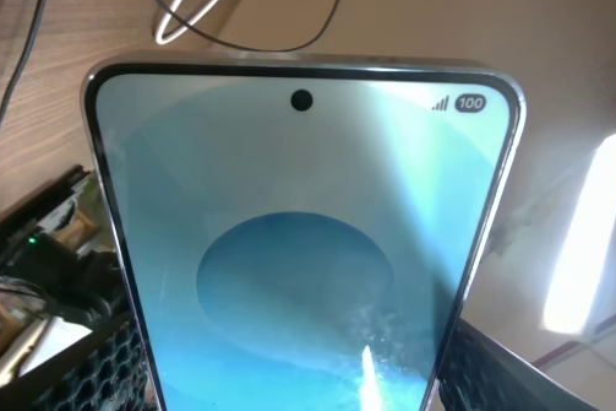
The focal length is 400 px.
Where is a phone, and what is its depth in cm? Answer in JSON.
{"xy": [303, 171], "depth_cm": 6.9}
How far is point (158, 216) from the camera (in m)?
0.073
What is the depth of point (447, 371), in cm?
9.2
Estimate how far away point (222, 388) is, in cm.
9.3
